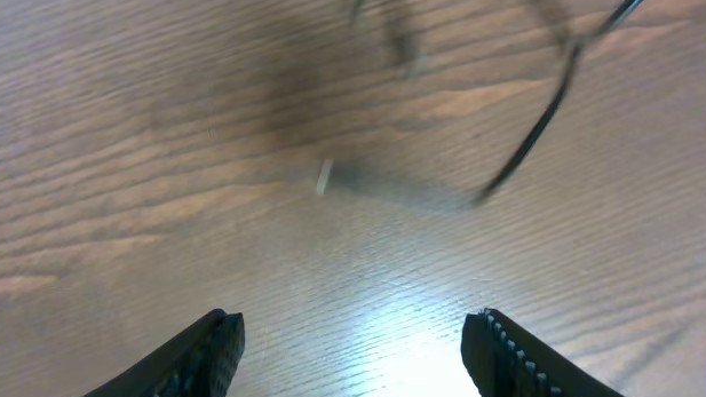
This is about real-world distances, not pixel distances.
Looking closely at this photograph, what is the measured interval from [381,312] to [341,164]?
0.099 m

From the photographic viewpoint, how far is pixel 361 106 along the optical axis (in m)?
0.245

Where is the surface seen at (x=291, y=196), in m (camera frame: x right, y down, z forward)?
(-0.040, -0.001, 0.242)

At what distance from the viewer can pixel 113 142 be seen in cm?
24.6

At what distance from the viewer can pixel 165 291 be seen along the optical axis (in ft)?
0.787

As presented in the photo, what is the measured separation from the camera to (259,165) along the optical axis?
0.799 feet

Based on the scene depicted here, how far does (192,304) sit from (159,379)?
19.6 cm

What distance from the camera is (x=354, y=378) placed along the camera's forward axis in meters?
0.235

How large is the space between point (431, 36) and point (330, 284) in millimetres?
177

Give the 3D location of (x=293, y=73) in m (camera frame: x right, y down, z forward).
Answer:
(-0.039, -0.083, 0.247)

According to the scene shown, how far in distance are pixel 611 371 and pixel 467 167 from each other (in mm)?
159

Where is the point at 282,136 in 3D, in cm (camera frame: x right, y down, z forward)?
(-4.6, -4.0, 24.4)

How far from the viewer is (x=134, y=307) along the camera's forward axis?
240 millimetres

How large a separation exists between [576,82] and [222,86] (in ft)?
0.770

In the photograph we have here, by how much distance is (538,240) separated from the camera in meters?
0.238

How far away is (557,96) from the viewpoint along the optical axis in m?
0.243

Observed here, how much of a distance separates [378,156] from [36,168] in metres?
0.227

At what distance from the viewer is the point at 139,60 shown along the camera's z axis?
0.816 ft
